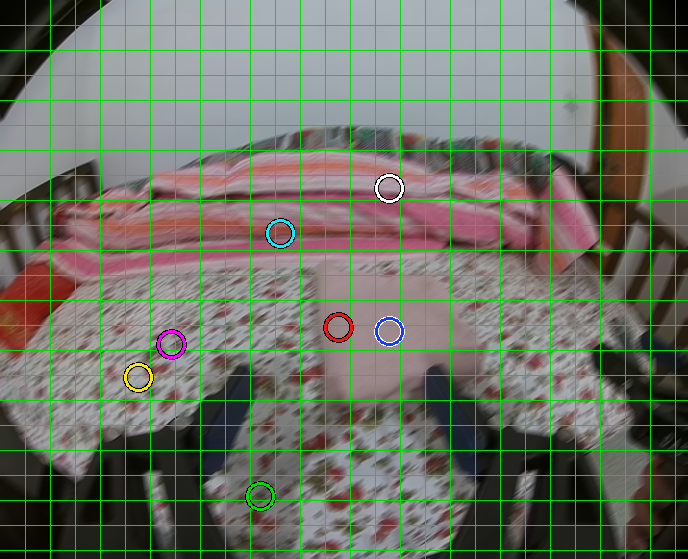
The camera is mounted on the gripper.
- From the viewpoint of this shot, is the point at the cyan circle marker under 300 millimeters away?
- No
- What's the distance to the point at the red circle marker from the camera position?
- 337 millimeters
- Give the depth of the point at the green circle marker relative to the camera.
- 219 millimeters
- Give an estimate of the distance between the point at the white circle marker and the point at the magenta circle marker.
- 539 millimeters
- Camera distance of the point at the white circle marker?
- 560 millimeters
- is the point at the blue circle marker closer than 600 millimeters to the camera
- Yes
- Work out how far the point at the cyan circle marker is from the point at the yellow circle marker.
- 439 millimeters
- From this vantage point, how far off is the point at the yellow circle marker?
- 289 millimeters
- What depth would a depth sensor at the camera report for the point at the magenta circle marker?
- 350 millimeters
